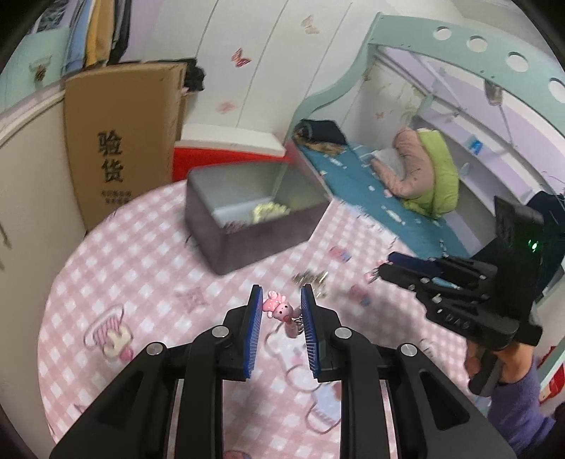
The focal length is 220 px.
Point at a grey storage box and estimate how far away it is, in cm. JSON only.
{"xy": [222, 193], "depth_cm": 26.2}
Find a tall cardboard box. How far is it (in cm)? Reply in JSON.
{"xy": [120, 110], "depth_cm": 47.9}
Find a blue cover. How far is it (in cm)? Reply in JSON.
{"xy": [420, 233], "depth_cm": 113.1}
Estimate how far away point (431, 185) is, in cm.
119.0
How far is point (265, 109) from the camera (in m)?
1.334
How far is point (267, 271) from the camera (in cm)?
23.8
